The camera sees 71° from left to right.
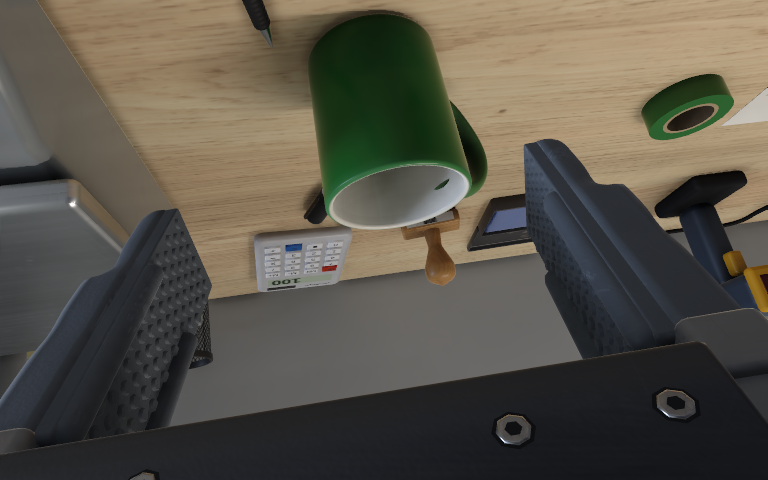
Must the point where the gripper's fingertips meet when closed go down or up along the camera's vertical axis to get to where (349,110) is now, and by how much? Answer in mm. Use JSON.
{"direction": "up", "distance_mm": 59}

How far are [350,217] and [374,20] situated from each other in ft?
0.352

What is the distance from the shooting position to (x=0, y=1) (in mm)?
196

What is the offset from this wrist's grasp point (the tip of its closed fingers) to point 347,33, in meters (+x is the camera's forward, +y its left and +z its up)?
(0.130, 0.012, 0.103)

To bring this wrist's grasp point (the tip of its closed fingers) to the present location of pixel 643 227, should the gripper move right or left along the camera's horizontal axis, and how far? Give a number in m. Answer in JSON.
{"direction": "right", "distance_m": 0.057}

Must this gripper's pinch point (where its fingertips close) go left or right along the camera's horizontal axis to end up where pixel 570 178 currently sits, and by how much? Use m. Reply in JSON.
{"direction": "right", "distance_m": 0.050}

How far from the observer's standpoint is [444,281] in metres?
0.543

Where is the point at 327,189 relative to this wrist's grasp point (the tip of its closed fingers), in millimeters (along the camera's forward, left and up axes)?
(121, 21, 20)

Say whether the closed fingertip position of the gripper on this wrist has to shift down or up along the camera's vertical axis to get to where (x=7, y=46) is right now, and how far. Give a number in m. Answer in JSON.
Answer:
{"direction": "up", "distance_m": 0.065}

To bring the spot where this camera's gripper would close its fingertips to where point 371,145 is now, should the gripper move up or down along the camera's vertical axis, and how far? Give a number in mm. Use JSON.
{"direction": "up", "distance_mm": 39}

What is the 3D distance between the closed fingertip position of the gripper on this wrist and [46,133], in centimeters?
15.0

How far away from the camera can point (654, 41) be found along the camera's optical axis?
0.357 m

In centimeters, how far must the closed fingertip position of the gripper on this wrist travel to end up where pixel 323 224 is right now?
39.6

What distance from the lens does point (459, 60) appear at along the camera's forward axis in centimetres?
33.9

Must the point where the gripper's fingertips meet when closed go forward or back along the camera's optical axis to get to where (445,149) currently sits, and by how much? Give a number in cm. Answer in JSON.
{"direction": "forward", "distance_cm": 11.0}

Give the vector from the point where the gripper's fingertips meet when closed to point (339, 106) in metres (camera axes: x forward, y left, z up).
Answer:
(0.120, 0.015, 0.062)

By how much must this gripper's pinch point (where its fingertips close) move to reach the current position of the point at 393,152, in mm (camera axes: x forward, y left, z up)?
(100, -12, 35)

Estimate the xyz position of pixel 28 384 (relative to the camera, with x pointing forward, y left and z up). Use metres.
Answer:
(0.095, 0.063, -0.026)

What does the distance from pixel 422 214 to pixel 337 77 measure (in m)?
0.094

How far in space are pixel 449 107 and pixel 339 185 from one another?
0.076m
